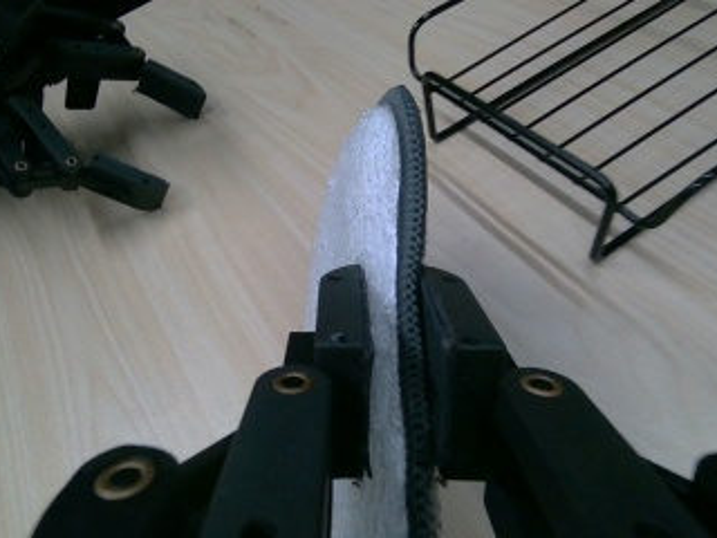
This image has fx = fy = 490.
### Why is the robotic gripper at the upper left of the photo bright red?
The robotic gripper at the upper left is not red; it is black.

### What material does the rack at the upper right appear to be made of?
The rack appears to be made of metal wire with a black finish.

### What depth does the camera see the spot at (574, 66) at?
27.6 centimetres

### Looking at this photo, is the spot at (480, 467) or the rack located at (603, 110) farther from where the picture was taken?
the rack located at (603, 110)

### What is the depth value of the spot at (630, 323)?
18.6 centimetres

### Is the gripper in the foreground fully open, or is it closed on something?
The gripper is closed on a thin, pale item with a dark stitched edge.

